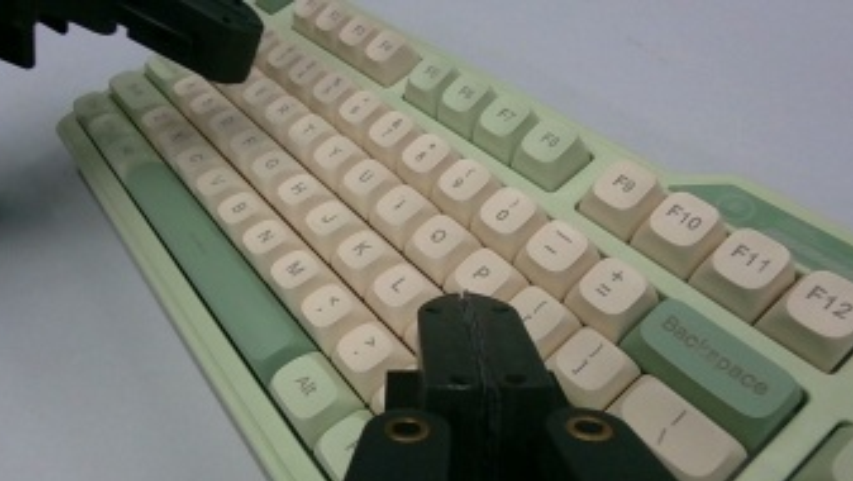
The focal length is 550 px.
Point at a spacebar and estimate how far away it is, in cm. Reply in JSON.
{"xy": [267, 335], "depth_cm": 15.4}
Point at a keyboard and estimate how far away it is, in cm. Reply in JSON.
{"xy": [358, 183], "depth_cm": 17.9}
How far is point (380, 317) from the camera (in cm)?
15.5
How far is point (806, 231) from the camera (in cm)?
14.2
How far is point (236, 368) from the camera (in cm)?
15.4
